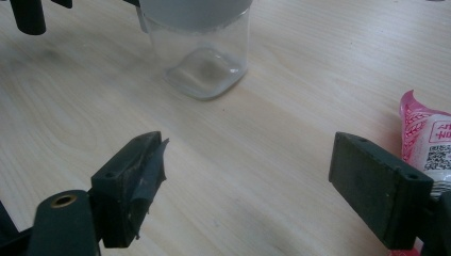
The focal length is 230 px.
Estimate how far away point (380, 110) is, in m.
0.199
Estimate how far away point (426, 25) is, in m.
0.281
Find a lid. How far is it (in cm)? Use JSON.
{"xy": [195, 15], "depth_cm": 14.8}
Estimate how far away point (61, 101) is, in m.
0.212
